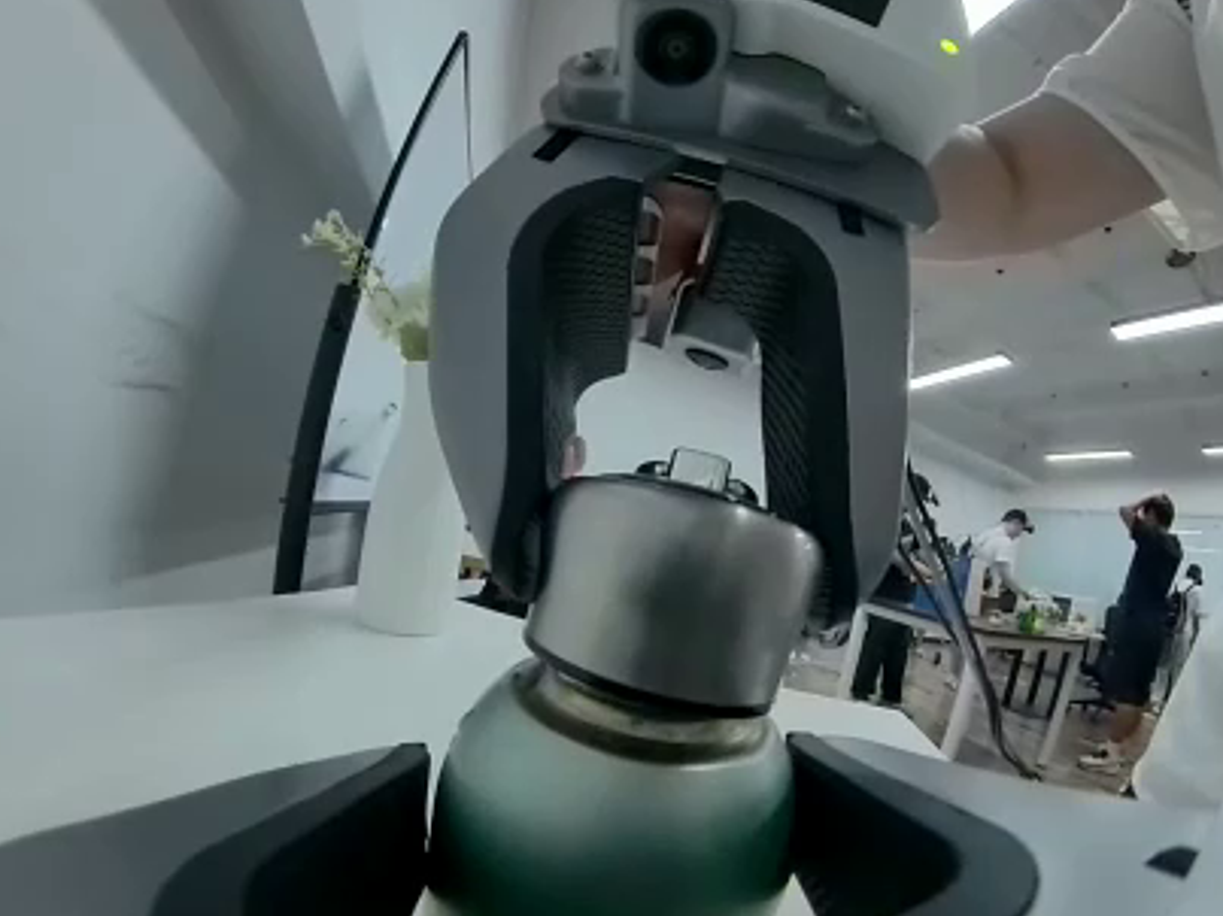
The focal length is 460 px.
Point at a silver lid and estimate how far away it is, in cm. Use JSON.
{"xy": [678, 589], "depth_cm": 7.1}
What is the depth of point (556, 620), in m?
0.077
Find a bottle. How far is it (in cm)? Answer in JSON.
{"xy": [617, 796], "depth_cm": 6.8}
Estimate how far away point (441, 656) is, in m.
0.360
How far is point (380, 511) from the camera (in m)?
0.385
